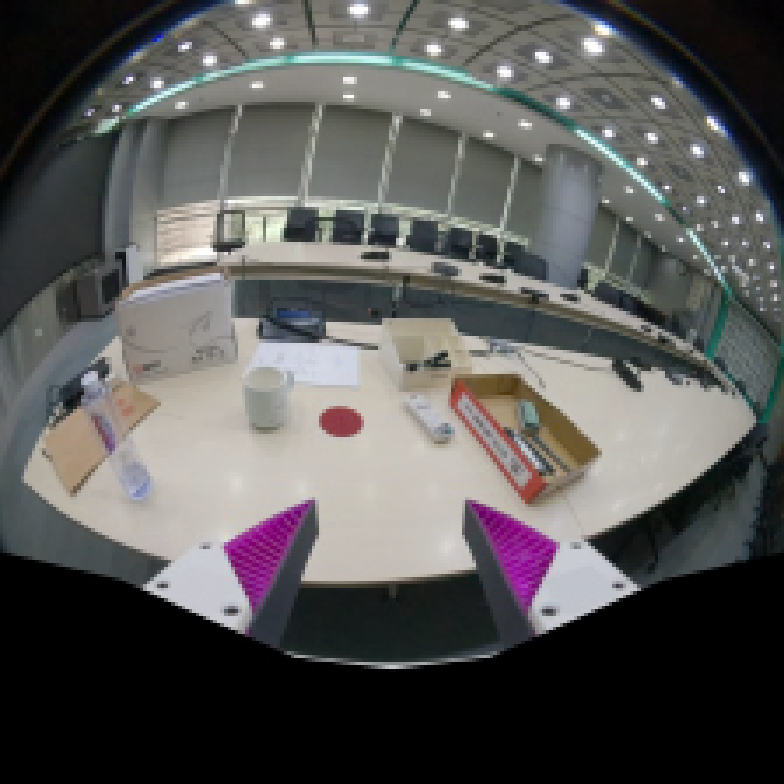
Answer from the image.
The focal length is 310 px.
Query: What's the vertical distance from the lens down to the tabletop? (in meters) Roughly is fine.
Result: The camera is at 0.42 meters.
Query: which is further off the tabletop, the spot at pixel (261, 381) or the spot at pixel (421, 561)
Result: The spot at pixel (261, 381) is higher.
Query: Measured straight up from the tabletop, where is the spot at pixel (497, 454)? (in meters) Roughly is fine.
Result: Its height is 0.02 meters.
